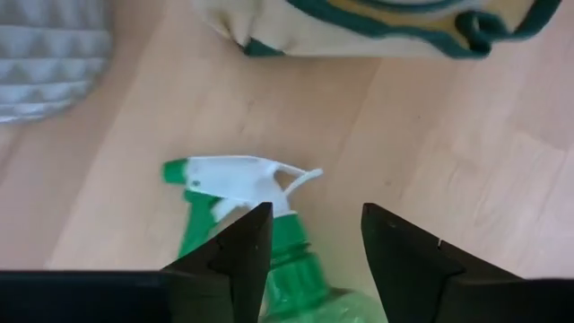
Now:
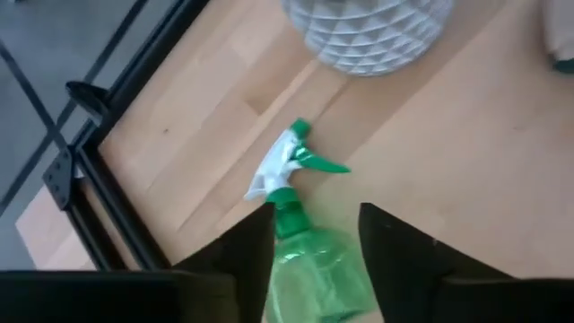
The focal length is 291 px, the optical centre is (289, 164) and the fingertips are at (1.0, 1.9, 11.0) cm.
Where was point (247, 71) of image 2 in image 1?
out of view
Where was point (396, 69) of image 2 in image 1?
[77, 98]
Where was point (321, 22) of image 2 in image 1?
out of view
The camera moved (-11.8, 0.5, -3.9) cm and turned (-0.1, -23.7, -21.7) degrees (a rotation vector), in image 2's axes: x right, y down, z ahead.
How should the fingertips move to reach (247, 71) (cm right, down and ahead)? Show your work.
Same point in image 1: out of view, so can't triangulate
Depth ≈ 30.8 cm
Right of the camera = (x − centre x) × depth ÷ focal length = (247 − 289) × 30.8 ÷ 291 = -4.4 cm
Down from the camera = (y − centre y) × depth ÷ focal length = (71 − 164) × 30.8 ÷ 291 = -9.8 cm
From the fingertips = (right, down, depth) − fingertips = (-4.4, -9.8, 30.8) − (1.0, 1.9, 11.0) = (-5.4, -11.7, 19.8) cm
If I closed now, would that point be between the fingertips? no
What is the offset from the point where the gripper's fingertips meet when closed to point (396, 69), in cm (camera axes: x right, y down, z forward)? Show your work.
Same point in image 1: (77, 98)
Lens distortion: small
With the camera's turn undone = (77, 98) rotated by (0.1, 23.7, 21.7) degrees = (254, 66)
Shift in x = 254 − 396 = -142 px
Pixels from centre = 254 − 289 = -35 px
Depth = (focal length × move right − pixels from centre × move ahead) ÷ shift = (291 × (-11.8) − (-35) × (-3.9)) ÷ (-142) = (-3433.8 − 136.5) ÷ (-142) = -3570.3 ÷ (-142) = 25.1 cm
Right of the camera = (x − centre x) × depth ÷ focal length = (396 − 289) × 25.1 ÷ 291 = 9.2 cm
Down from the camera = (y − centre y) × depth ÷ focal length = (69 − 164) × 25.1 ÷ 291 = -8.2 cm
From the fingertips = (right, down, depth) − fingertips = (9.2, -8.2, 25.1) − (1.0, 1.9, 11.0) = (8.2, -10.1, 14.1) cm
If I closed now, would that point be between the fingertips? no
